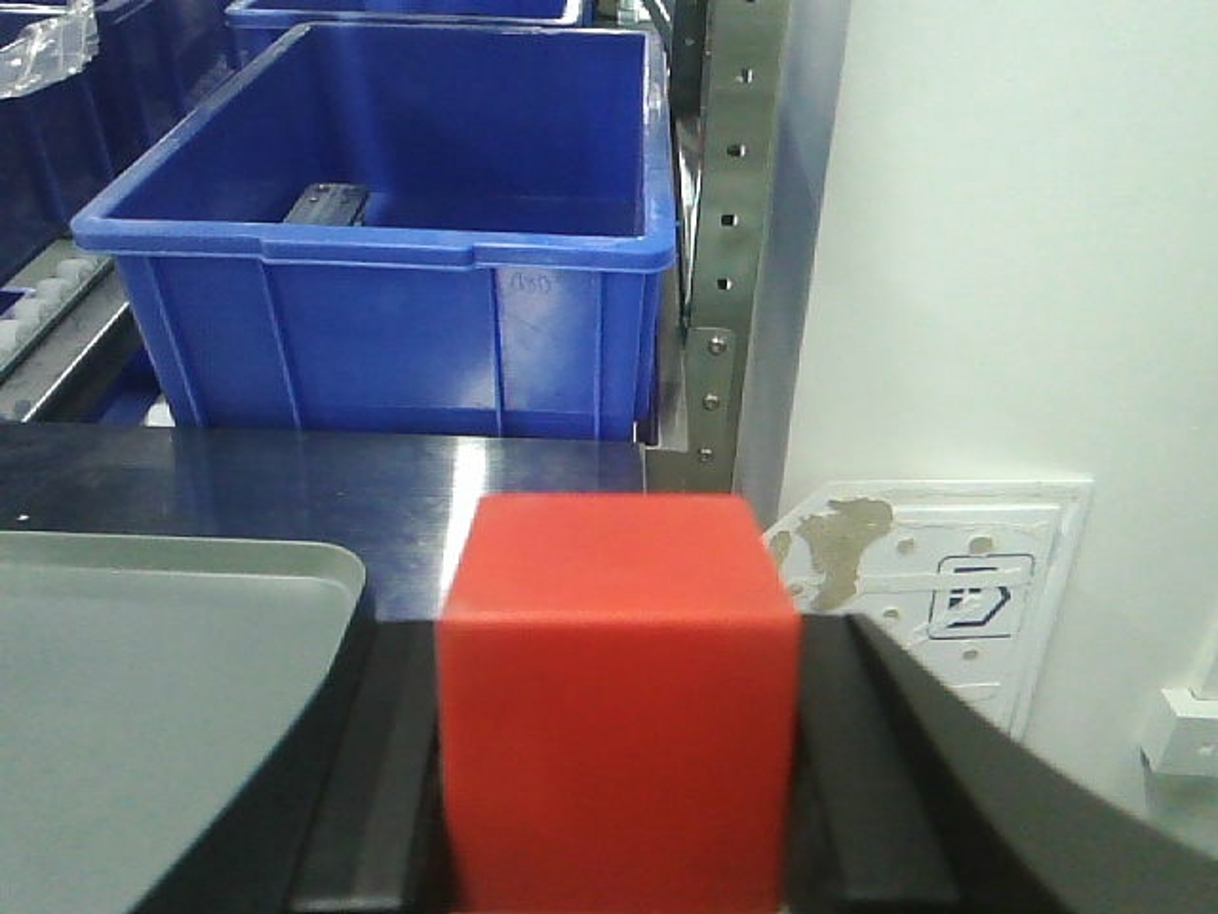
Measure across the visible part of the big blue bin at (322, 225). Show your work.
Actual span ≈ 34.5 cm
Opposite edges: (77, 217), (674, 237)
Span in the image = √((674 − 77)² + (237 − 217)²) = 597 px
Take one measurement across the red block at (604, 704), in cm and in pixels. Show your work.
Actual span ≈ 3.3 cm
Opposite edges: (442, 704), (794, 704)
Span in the image = 794 − 442 = 352 px
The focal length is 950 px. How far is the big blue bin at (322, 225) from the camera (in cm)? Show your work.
Distance from the camera = focal length × actual span / span in the image = 950 × 34.5 / 597 = 54.9 cm
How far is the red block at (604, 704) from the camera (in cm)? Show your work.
Distance from the camera = focal length × actual span / span in the image = 950 × 3.3 / 352 = 8.9 cm
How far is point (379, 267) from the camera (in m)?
0.546
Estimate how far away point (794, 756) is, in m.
0.089
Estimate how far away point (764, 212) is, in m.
0.664
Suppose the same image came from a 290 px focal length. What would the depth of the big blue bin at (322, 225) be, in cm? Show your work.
Distance from the camera = focal length × actual span / span in the image = 290 × 34.5 / 597 = 16.8 cm
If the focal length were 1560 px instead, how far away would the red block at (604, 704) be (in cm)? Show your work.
Distance from the camera = focal length × actual span / span in the image = 1560 × 3.3 / 352 = 14.6 cm
